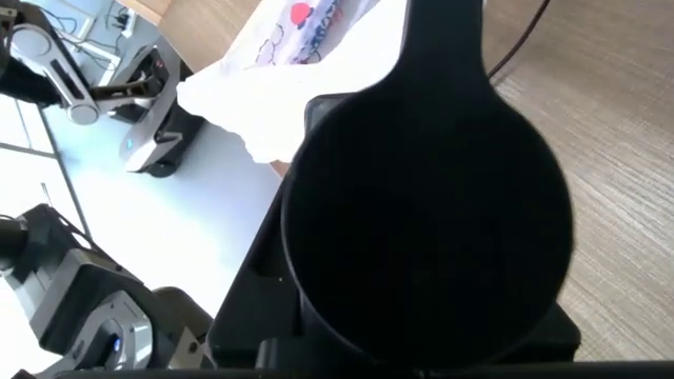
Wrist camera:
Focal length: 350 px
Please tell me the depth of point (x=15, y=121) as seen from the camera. 2617 millimetres
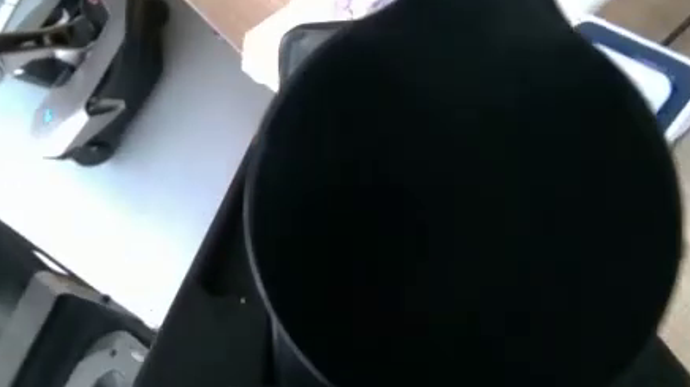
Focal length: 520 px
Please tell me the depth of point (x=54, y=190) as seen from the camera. 1863 millimetres
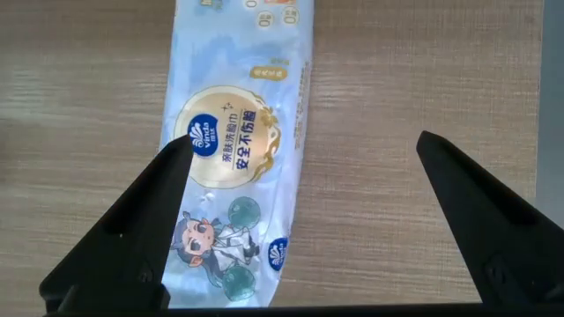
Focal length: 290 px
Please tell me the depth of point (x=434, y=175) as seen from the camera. 106 millimetres
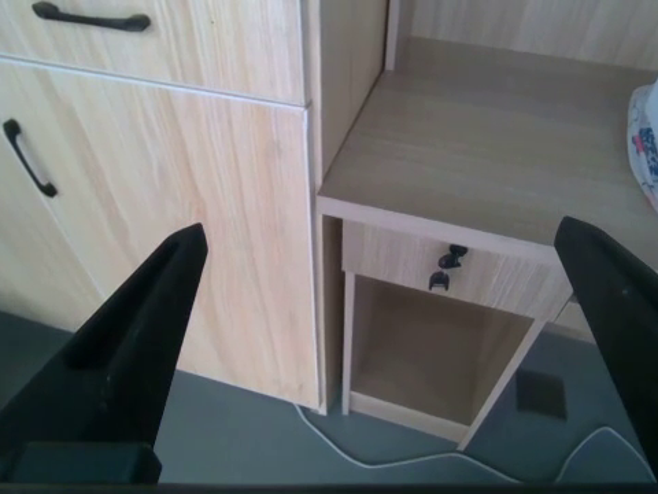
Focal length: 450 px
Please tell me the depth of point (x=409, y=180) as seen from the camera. 552 millimetres
